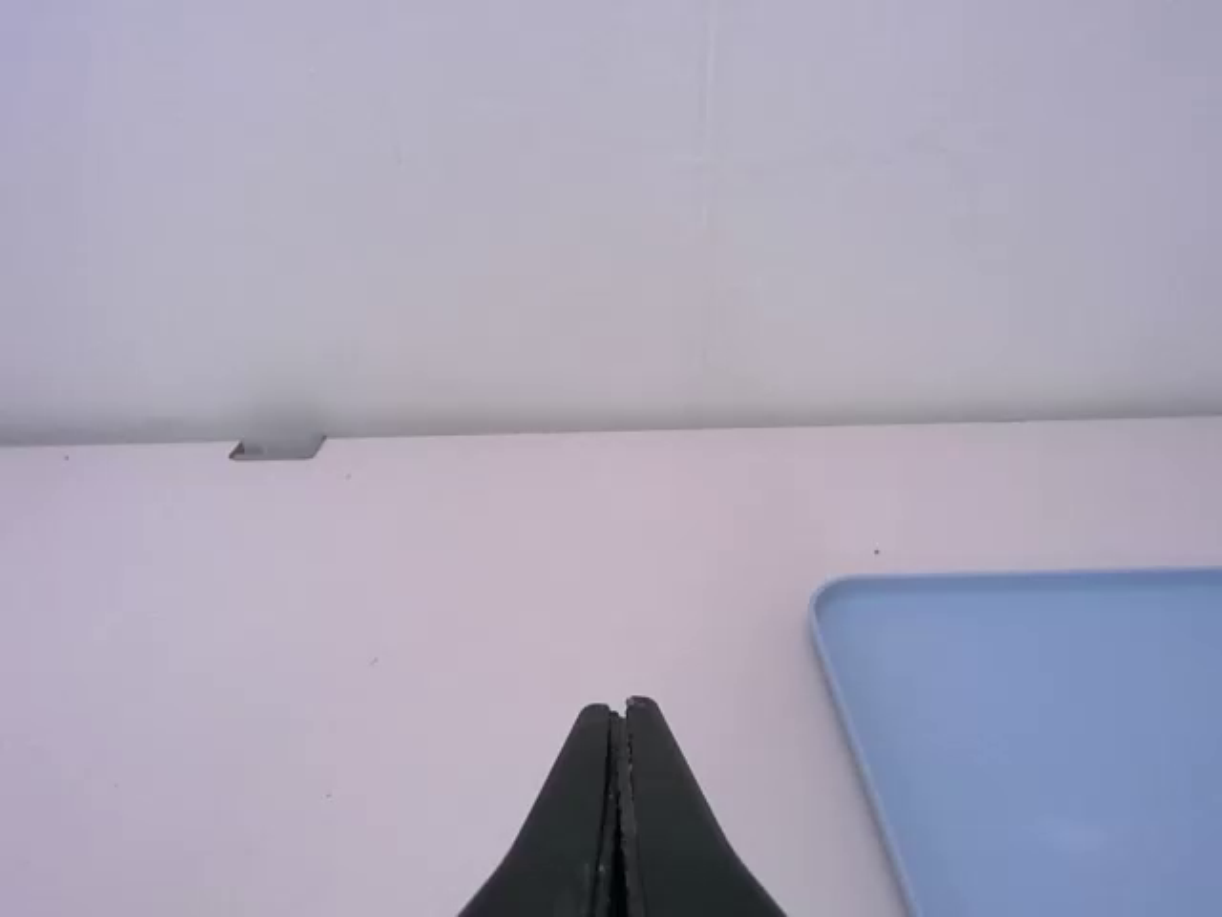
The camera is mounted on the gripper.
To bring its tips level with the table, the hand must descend 20 centimetres.
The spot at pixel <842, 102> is 23 centimetres above the table.
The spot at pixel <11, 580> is 0 centimetres above the table.
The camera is 28 centimetres above the table.
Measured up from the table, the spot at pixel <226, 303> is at 10 centimetres.
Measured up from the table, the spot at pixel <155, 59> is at 26 centimetres.
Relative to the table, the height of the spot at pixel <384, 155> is 20 centimetres.
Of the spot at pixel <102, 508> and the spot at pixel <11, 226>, the spot at pixel <11, 226> is higher.
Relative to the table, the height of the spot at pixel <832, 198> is 17 centimetres.
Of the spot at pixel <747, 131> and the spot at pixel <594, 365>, the spot at pixel <594, 365> is lower.
